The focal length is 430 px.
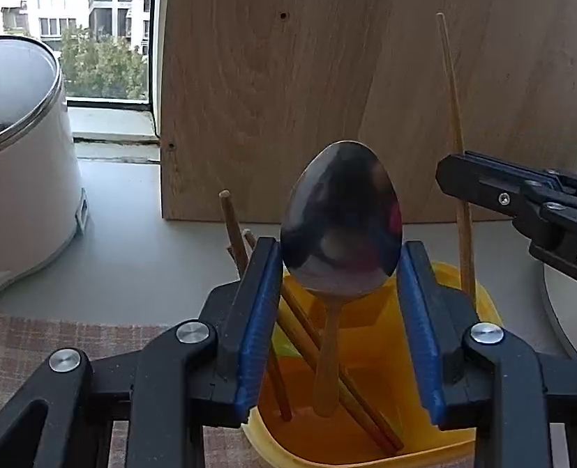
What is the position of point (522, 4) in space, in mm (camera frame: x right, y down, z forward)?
(207, -197, 299)

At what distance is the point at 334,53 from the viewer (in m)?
0.32

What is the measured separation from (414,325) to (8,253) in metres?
0.32

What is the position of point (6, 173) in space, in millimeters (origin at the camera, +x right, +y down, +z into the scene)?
(-198, -30, 252)

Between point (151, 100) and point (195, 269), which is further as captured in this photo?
point (151, 100)

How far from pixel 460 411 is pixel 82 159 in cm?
46.3

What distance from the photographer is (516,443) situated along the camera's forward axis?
0.05 meters

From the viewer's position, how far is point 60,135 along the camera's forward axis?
298mm

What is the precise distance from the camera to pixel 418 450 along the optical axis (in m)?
0.27

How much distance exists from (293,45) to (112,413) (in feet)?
0.97

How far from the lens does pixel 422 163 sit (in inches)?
15.98

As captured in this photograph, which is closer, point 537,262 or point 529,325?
point 529,325

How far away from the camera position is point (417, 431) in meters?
0.29

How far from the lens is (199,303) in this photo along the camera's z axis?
0.36 m

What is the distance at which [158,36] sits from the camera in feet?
1.19

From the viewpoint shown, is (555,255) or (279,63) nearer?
(555,255)

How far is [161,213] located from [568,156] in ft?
1.54

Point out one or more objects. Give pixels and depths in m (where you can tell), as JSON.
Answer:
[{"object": "metal spoon", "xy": [340, 223], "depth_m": 0.106}, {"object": "white electric pot", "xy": [1, 177], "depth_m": 0.250}, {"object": "yellow holder", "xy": [370, 459]}]
